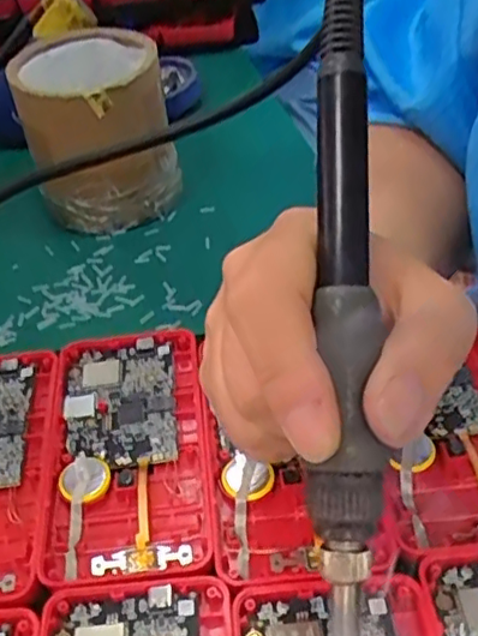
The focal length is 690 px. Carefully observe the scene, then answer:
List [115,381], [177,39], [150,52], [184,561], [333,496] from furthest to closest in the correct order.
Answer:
[177,39] > [150,52] > [115,381] > [184,561] > [333,496]

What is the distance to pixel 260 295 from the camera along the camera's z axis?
0.165 metres

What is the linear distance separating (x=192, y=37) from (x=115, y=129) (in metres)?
0.263

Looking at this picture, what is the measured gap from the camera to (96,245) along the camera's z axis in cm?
41.6

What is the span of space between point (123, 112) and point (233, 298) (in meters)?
0.245

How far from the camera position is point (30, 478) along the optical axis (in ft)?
0.875

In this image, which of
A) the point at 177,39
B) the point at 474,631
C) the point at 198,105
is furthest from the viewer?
the point at 177,39

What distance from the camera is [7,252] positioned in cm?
40.9

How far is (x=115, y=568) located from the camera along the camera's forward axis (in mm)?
239

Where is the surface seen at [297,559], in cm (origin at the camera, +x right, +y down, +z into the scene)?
(2.0, 8.3, 23.5)

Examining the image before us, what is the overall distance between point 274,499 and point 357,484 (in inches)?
3.77

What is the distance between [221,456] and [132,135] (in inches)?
8.27

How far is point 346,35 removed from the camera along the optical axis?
0.591ft

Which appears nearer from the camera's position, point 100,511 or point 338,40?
point 338,40

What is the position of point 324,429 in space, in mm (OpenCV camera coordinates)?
(20, 26, 161)

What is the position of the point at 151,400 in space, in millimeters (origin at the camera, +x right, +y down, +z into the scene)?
(-37, 35, 292)

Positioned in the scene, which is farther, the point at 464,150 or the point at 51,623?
the point at 464,150

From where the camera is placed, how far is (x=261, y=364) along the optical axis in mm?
165

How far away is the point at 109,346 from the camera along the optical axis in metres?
0.318

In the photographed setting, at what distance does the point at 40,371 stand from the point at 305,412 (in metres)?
0.186

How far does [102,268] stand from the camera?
395mm

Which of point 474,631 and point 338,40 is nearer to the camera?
point 338,40

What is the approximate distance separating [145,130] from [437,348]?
0.909ft
